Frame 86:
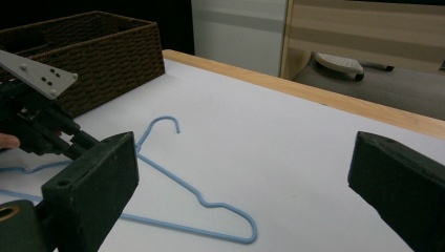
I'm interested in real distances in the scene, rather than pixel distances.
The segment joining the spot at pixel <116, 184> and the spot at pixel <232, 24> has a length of 5.4 ft.
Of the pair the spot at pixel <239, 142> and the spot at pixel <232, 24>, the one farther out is the spot at pixel <232, 24>.
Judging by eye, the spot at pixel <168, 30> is 4.8 ft from the camera.
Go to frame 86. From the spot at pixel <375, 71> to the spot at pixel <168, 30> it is 5.2 ft.
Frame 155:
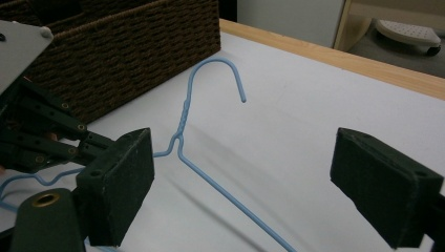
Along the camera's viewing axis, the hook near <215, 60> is 1.4 ft out.
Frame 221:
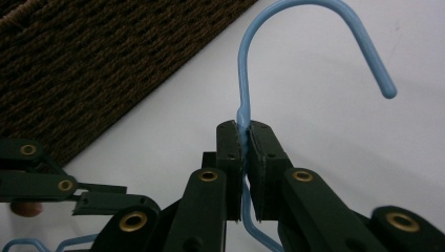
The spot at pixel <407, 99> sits 0.5 ft from the camera.
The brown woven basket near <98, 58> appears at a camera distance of 0.7 ft.
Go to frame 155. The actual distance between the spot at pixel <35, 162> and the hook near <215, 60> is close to 1.0 ft.
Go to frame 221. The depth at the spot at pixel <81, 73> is 0.7 ft.
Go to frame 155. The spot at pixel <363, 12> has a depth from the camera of 3.9 ft.
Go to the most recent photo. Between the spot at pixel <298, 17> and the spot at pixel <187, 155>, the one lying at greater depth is the spot at pixel <298, 17>.
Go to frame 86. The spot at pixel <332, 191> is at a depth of 0.9 ft.
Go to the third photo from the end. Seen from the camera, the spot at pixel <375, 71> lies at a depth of 5.8 ft.
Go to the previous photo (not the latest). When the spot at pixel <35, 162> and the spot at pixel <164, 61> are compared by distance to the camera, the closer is the spot at pixel <35, 162>.
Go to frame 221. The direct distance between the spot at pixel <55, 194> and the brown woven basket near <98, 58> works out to 0.5 ft.
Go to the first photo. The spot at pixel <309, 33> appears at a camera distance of 4.4 ft.
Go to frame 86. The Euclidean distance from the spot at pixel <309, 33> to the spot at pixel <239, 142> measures 4.1 ft.
